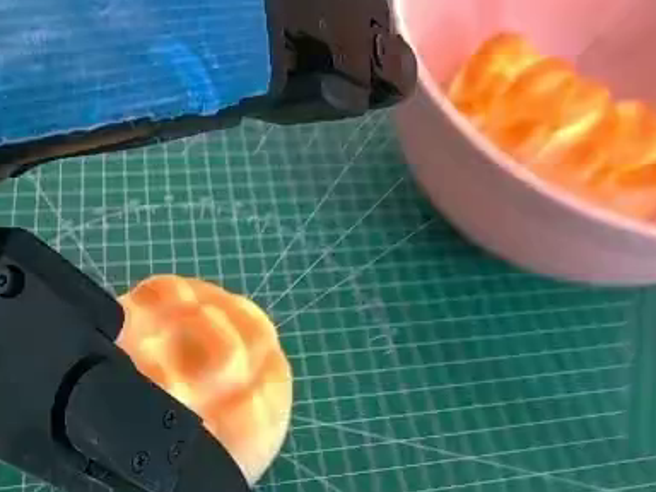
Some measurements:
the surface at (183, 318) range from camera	21.7 cm
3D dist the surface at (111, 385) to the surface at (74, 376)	0.6 cm
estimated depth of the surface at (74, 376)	8.9 cm
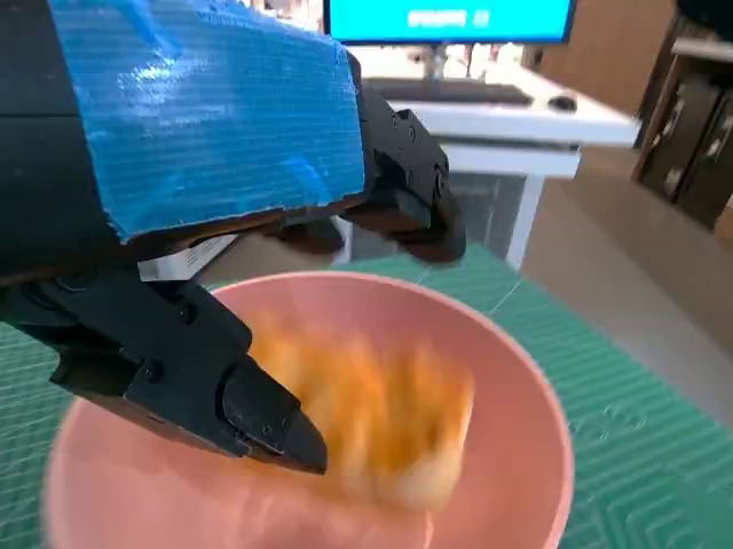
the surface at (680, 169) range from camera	262.4 cm
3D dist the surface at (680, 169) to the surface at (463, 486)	310.2 cm
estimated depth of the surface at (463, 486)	22.0 cm
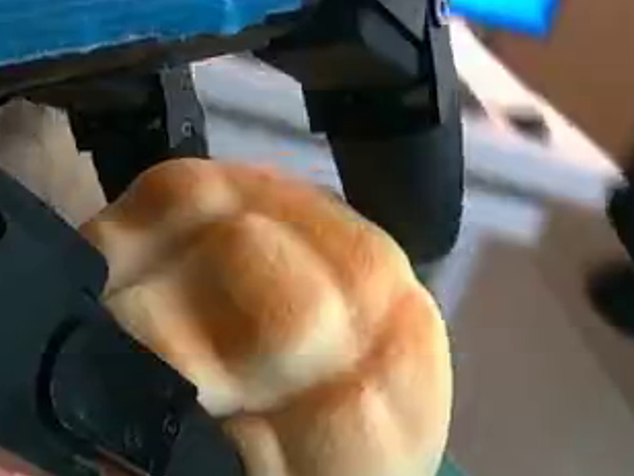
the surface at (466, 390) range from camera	203.7 cm
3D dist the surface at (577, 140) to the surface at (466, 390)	93.7 cm
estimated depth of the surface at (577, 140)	126.5 cm
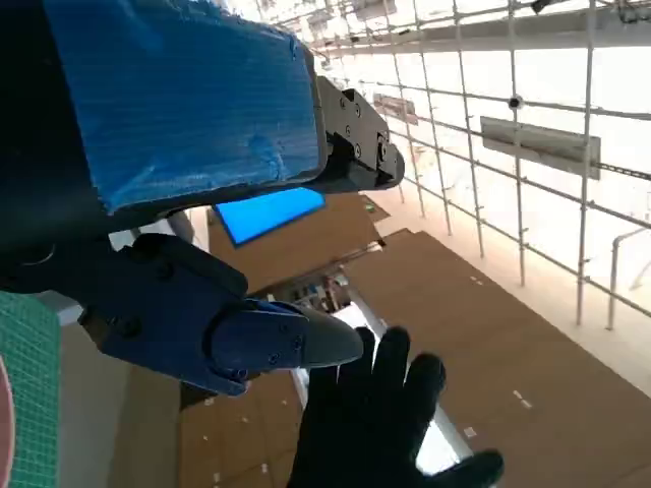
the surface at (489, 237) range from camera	385.5 cm
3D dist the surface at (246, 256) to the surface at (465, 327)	206.6 cm
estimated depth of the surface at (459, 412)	216.9 cm
